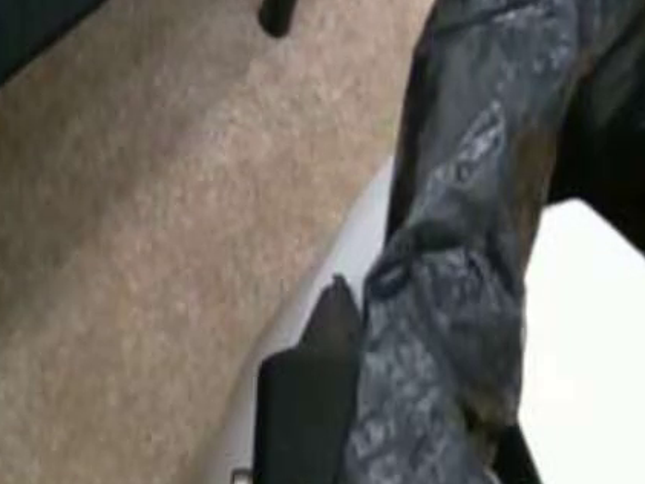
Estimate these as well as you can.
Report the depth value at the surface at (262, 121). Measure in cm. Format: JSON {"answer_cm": 54.8}
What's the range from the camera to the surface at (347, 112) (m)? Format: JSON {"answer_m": 0.579}
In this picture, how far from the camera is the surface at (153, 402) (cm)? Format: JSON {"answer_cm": 44.1}
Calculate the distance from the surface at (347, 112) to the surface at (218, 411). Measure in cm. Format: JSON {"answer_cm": 21.3}
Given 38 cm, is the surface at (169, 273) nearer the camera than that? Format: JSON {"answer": false}
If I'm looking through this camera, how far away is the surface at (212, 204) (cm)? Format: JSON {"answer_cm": 50.7}
